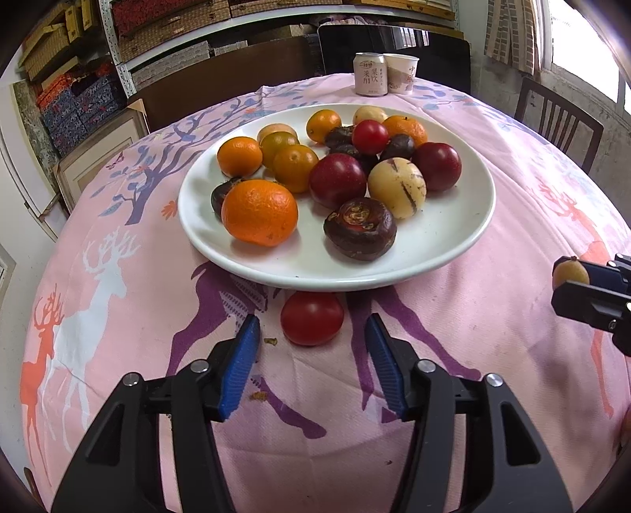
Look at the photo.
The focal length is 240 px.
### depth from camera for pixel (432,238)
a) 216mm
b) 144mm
b) 144mm

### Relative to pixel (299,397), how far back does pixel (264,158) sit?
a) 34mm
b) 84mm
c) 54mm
b) 84mm

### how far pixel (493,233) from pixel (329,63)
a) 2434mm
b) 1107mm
b) 1107mm

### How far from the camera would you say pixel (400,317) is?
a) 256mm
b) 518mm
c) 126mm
c) 126mm

